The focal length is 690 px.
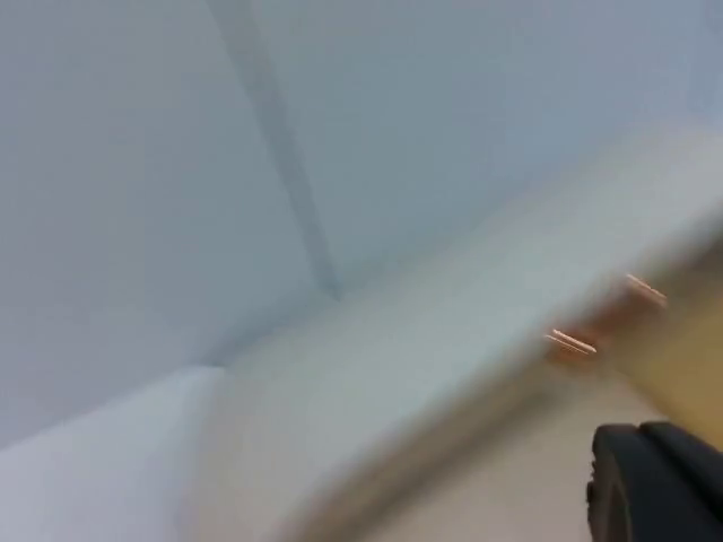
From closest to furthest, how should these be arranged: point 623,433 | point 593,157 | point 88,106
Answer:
1. point 623,433
2. point 88,106
3. point 593,157

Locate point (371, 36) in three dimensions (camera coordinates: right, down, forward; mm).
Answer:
(3, -167, 470)

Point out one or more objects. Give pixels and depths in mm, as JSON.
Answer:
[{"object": "box", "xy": [682, 361], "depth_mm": 519}]

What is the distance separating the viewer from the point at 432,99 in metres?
0.528

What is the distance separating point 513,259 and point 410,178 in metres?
0.113

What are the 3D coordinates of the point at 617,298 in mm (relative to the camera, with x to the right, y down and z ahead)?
(203, 12, 562)

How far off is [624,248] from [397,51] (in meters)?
0.260

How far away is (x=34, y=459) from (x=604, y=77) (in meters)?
0.559

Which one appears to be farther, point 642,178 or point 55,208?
point 642,178

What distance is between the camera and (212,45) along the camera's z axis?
0.427 metres

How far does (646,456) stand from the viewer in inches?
4.98

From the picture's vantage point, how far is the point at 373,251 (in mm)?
606

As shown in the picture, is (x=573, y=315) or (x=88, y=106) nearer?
(x=88, y=106)

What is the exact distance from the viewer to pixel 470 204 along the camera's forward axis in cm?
62.4

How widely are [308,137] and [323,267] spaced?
131 mm

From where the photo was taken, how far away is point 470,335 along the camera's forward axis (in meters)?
0.527

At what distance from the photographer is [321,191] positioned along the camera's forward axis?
1.764ft

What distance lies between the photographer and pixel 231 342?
0.603m
